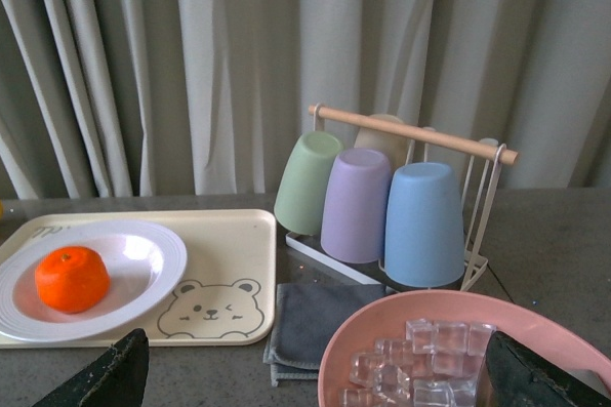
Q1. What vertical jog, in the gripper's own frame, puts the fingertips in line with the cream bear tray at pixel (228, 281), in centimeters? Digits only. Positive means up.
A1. -20.9

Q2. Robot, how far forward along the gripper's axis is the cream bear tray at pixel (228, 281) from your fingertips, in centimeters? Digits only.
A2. 33.2

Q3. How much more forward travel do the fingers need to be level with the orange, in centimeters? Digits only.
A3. 27.1

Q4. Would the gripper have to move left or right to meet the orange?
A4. left

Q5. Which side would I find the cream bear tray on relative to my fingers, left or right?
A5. left

